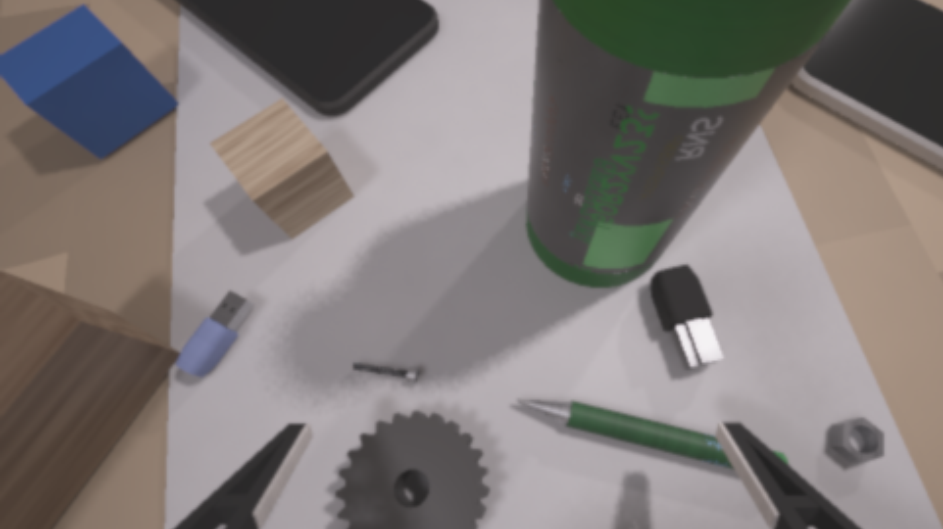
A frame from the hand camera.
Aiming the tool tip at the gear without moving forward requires 1.5 inches left and 1.1 inches down.
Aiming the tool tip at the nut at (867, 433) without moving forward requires 4.7 inches right and 0.8 inches down.
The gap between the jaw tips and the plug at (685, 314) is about 3.0 inches.
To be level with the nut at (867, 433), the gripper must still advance 1.0 inches.
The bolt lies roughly 2.3 inches from the fingertips.
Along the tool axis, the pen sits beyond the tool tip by 0.8 inches.
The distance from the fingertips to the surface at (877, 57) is 8.9 inches.
